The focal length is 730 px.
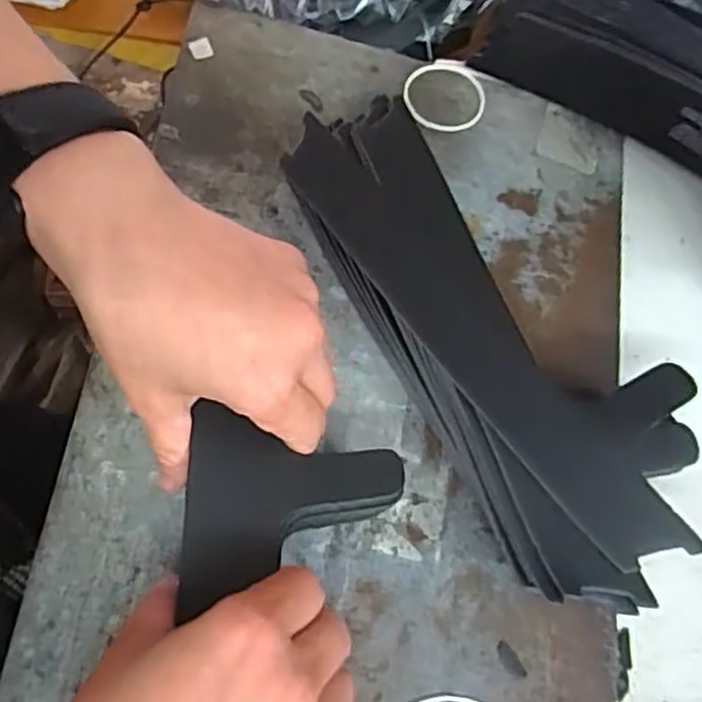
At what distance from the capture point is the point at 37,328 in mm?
872

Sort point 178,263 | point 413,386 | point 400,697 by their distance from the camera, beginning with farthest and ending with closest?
point 413,386
point 400,697
point 178,263

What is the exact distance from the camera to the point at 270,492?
0.289 meters

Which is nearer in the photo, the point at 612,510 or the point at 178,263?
the point at 178,263

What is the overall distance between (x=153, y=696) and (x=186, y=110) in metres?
0.292

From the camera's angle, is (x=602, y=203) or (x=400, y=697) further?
(x=602, y=203)

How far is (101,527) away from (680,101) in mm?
350

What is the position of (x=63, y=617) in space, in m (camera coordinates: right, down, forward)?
(-0.121, 0.110, 0.295)

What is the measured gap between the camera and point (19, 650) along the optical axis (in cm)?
28.9

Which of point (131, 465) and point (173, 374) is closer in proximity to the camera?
point (173, 374)

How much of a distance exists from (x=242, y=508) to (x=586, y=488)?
142mm

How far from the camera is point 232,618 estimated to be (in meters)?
0.222

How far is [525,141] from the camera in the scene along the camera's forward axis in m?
0.411

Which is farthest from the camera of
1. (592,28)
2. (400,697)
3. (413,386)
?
(592,28)

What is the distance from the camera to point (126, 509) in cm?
31.4

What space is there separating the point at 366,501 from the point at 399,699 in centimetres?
8.6

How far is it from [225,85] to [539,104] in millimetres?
177

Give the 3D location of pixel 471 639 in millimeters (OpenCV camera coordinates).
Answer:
(49, 123, 326)

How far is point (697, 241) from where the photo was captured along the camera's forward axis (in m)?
0.423

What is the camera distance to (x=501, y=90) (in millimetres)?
421

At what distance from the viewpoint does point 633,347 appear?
38.9 centimetres

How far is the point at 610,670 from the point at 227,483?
0.185m

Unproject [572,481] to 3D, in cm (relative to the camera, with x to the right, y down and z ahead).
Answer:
(8.8, 5.3, 31.6)
